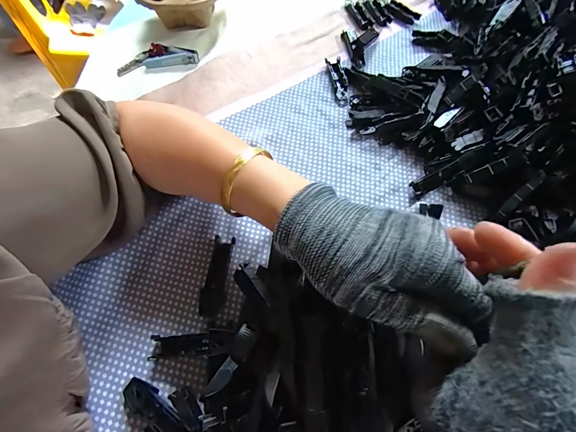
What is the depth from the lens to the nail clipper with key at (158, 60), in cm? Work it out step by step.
Opposite edges: (117, 69), (199, 56)
Physical size across the view: about 10.1 cm
Size in pixels = sqrt((199 - 117)^2 + (69 - 56)^2) = 83 px
Focal length: about 320 px
Distance = focal length * physical size / size in pixels = 320 * 10.1 / 83 = 38.9 cm
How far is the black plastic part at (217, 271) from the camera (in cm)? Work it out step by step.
Opposite edges: (220, 236), (207, 317)
Physical size across the view: about 7.0 cm
Size in pixels = sqrt((220 - 207)^2 + (317 - 236)^2) = 82 px
Distance = focal length * physical size / size in pixels = 320 * 7.0 / 82 = 27.3 cm
